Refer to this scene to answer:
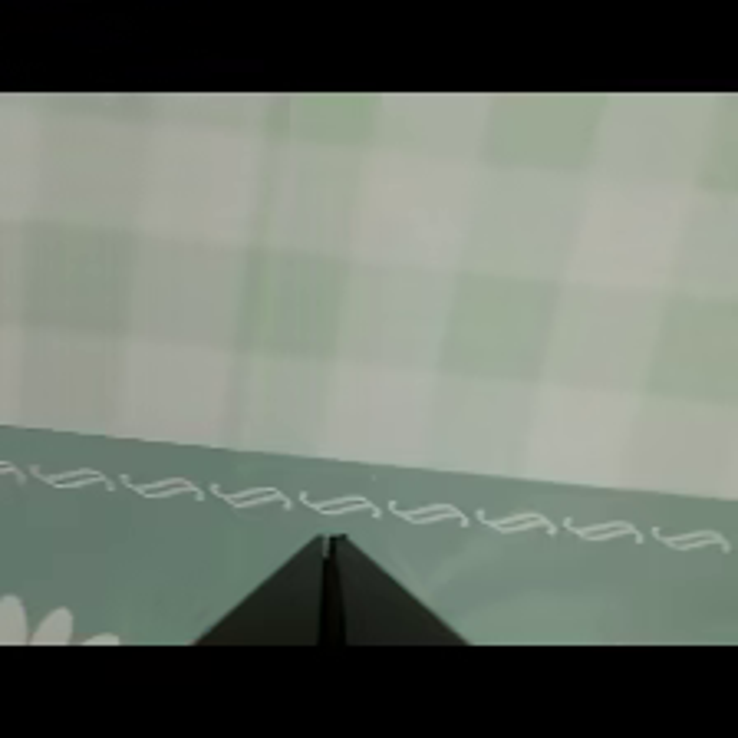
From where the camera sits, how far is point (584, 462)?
0.317 m

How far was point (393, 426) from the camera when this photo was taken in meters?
0.314

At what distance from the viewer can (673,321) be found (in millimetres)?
303

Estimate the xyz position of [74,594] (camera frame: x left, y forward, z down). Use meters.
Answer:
(0.108, 0.332, 0.081)

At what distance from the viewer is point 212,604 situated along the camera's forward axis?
333 millimetres

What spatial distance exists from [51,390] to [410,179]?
166 millimetres

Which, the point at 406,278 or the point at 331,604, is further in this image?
the point at 406,278

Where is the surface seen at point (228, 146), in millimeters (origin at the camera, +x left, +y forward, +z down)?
(35, 288, -100)

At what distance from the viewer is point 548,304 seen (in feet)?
0.990

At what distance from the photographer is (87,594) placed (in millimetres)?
332

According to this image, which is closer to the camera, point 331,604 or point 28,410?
point 331,604

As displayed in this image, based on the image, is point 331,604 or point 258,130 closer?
point 331,604

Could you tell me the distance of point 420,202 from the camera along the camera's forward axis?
0.292m

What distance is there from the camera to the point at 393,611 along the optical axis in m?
0.145

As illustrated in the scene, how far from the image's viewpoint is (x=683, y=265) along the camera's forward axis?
0.298 meters

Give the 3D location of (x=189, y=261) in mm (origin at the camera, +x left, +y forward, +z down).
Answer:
(52, 298, -59)

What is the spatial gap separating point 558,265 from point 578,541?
118 mm

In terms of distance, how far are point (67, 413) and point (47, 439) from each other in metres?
0.015

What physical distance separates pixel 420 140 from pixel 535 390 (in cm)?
11.0

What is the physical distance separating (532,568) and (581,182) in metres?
0.160
